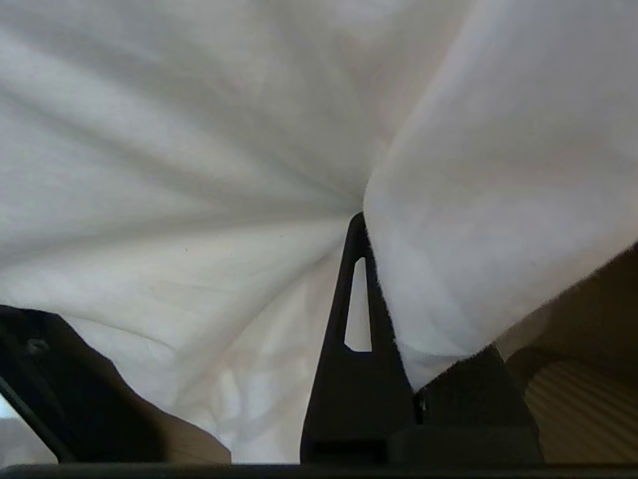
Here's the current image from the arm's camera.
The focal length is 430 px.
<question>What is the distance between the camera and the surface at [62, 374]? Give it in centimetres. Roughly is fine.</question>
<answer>~47 cm.</answer>
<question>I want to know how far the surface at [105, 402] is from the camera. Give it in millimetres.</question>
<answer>~516 mm.</answer>
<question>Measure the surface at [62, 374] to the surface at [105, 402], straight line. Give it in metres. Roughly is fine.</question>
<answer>~0.07 m.</answer>
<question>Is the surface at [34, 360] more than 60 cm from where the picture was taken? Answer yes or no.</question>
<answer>No.</answer>
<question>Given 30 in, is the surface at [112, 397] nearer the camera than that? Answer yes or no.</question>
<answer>Yes.</answer>
